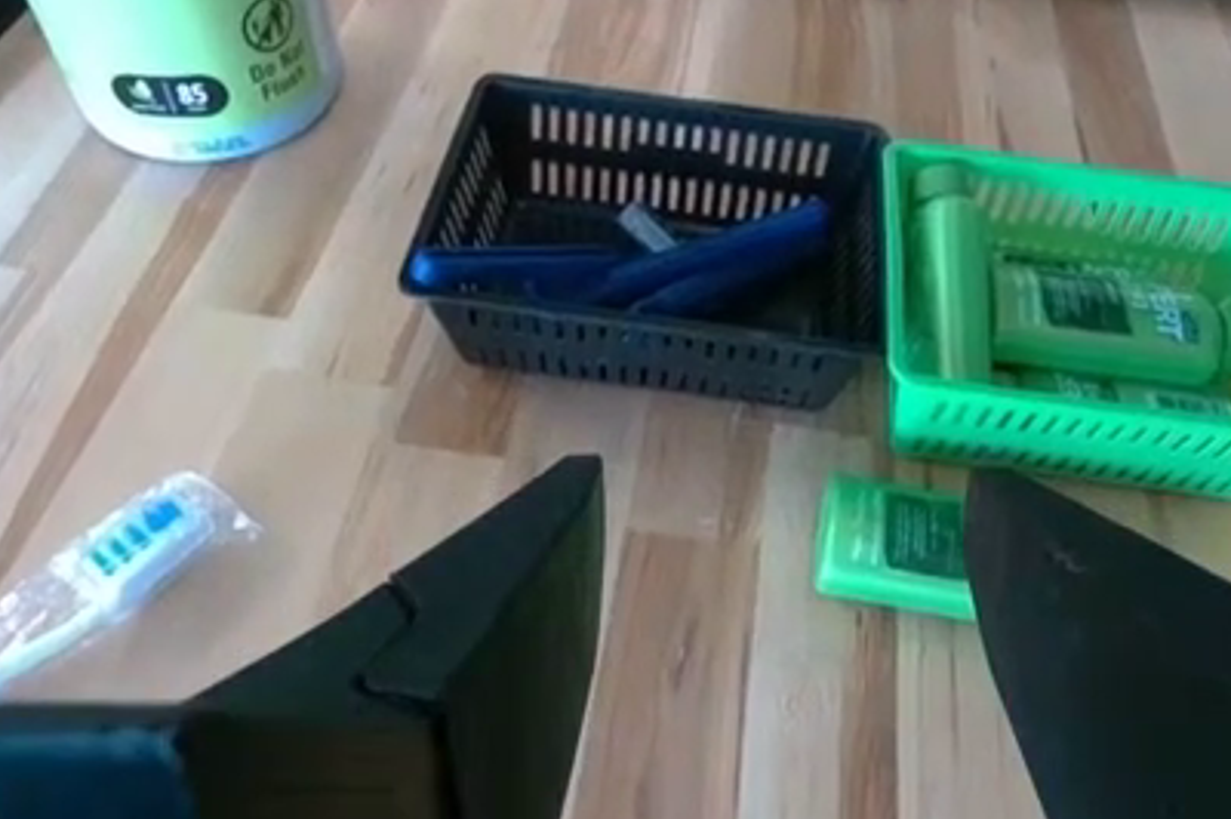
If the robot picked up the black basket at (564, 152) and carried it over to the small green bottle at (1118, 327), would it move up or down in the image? down
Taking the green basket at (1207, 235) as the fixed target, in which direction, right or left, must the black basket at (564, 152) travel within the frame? right
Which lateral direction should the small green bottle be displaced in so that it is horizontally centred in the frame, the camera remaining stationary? left
